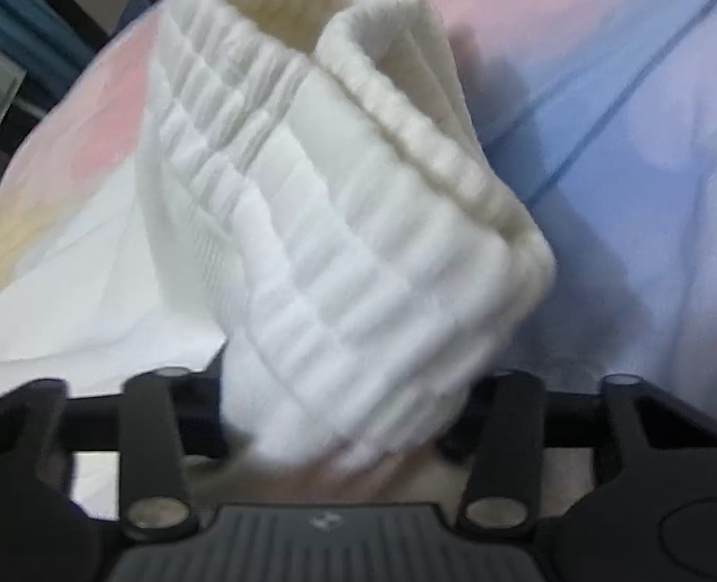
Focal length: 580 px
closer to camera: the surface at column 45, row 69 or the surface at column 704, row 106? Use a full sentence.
Between the surface at column 45, row 69 and the surface at column 704, row 106, the one that comes first in depth is the surface at column 704, row 106.
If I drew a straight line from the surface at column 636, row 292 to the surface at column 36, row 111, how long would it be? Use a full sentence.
distance from the surface at column 636, row 292 to the surface at column 36, row 111 is roughly 209.0 cm
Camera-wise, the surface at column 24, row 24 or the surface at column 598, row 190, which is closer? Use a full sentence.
For the surface at column 24, row 24 versus the surface at column 598, row 190, closer to the camera is the surface at column 598, row 190.
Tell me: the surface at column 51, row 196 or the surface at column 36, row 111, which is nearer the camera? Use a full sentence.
Comparing the surface at column 51, row 196 and the surface at column 36, row 111, the smaller distance from the camera belongs to the surface at column 51, row 196.
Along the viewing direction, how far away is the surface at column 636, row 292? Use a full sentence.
The depth of the surface at column 636, row 292 is 17.2 cm.
